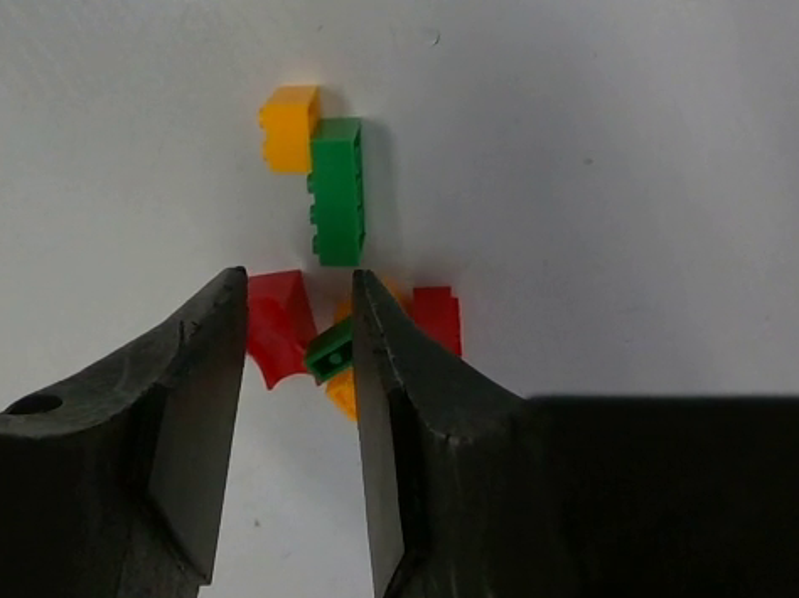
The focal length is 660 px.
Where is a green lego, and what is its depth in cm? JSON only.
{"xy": [334, 181], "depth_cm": 14.9}
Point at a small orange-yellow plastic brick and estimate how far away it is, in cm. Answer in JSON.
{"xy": [290, 117], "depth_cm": 14.4}
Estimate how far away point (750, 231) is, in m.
0.153
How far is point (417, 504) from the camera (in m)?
0.064
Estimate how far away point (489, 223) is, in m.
0.162
